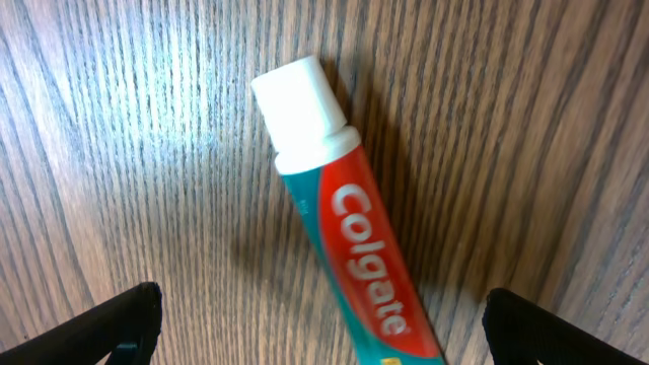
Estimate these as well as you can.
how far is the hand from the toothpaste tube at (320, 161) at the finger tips 4.1 cm
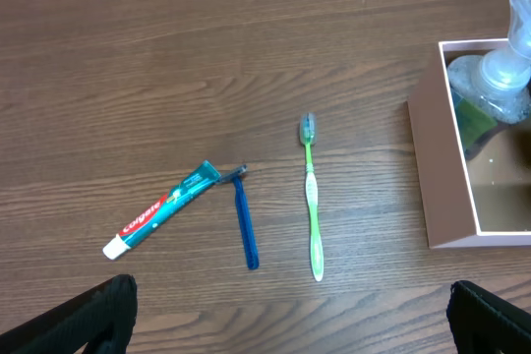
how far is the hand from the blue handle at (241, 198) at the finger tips 27.2 cm
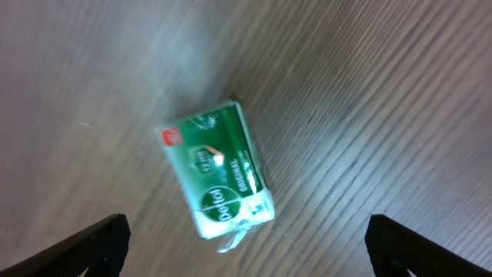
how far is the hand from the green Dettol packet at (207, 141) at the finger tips 8.0 cm
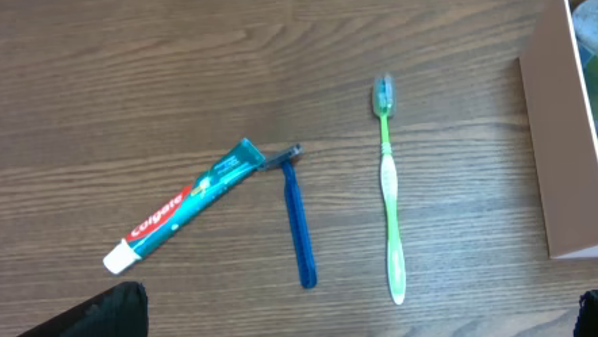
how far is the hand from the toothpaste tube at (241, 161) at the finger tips 30.0 cm
